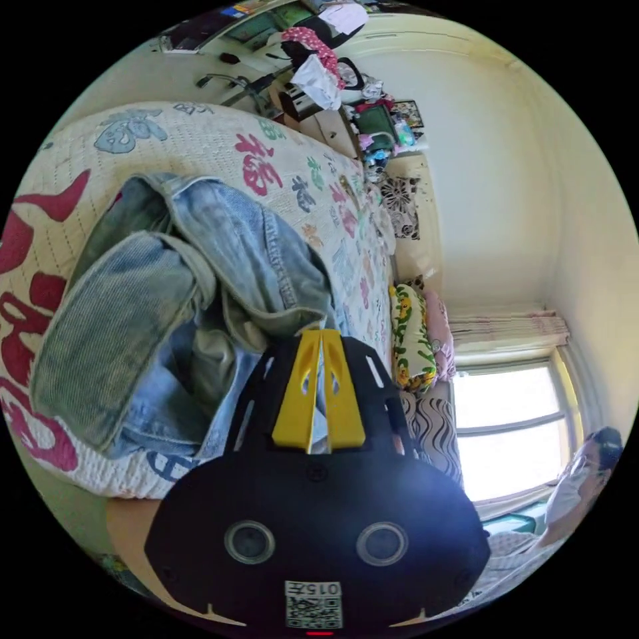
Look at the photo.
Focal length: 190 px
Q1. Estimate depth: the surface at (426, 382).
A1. 144.4 cm

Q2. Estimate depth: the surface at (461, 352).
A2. 182.1 cm

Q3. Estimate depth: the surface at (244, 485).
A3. 4.0 cm

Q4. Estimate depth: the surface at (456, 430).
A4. 142.3 cm

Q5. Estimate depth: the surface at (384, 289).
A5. 130.3 cm

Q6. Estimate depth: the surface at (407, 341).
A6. 146.6 cm

